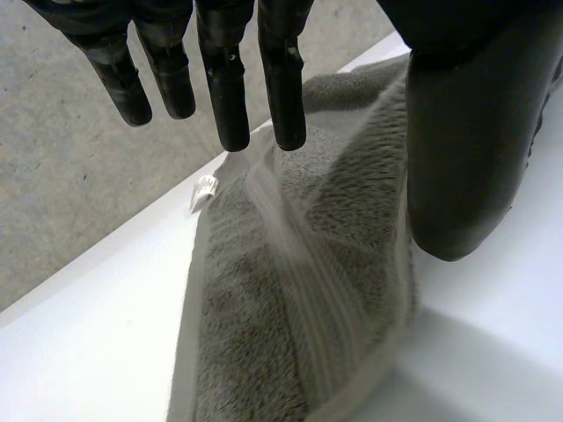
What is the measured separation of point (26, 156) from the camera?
0.530 meters

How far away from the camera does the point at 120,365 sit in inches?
9.01

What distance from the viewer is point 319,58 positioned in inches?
29.83

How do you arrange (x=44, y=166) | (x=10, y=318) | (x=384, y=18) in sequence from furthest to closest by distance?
(x=384, y=18), (x=44, y=166), (x=10, y=318)

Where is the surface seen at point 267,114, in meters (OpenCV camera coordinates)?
(-0.030, -0.206, 0.716)

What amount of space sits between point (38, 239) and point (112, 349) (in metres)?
0.409

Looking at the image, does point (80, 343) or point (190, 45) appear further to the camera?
point (190, 45)

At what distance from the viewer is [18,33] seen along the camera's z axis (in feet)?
1.652

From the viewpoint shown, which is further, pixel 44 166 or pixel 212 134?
pixel 212 134

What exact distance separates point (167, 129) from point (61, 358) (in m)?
0.439

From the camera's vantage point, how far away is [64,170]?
21.90 inches

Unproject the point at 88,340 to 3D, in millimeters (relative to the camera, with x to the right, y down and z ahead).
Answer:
(-160, 105, 283)

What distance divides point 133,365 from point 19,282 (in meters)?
0.463

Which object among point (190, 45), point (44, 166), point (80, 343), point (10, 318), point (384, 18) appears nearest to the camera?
point (80, 343)

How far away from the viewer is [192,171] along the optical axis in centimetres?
65.9

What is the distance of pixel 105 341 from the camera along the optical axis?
0.268m

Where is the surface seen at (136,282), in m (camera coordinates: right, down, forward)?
(-0.142, 0.067, 0.334)

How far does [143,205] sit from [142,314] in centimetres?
38.9

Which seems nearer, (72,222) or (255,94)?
(72,222)

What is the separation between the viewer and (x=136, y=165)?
60.9 centimetres

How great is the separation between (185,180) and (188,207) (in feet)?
0.614

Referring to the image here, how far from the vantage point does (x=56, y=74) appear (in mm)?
532
